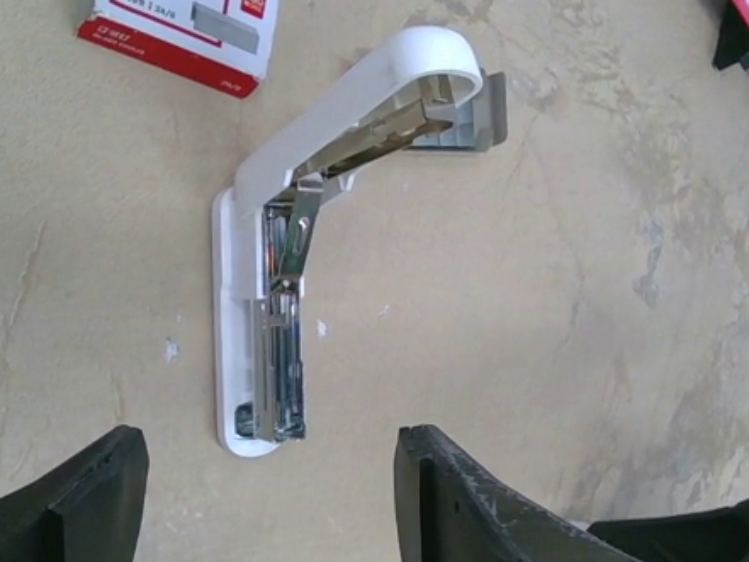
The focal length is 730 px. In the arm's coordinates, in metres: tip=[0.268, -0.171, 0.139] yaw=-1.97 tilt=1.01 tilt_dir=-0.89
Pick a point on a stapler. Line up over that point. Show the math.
Stapler: pixel (399, 99)
Going straight down, the gripper lands at: (69, 395)
Offset right in the image ≈ 0.054 m
Offset up in the image ≈ 0.087 m
Image right, in the arm's axes = (cos(yaw), sin(yaw)) = (cos(-1.97), sin(-1.97)) = (-0.389, -0.921)
Image up, in the arm's axes = (-sin(yaw), cos(yaw)) = (0.921, -0.389)
Move = offset right × image right + offset up × image up = 0.054 × (-0.389, -0.921) + 0.087 × (0.921, -0.389) = (0.059, -0.084) m
Goal = tip + move = (0.268, -0.171) + (0.059, -0.084) = (0.327, -0.255) m
Length of the move = √(0.059² + (-0.084)²) = 0.103 m
Lined up to begin with (within 0.02 m)? 0.103 ≥ 0.02, so no
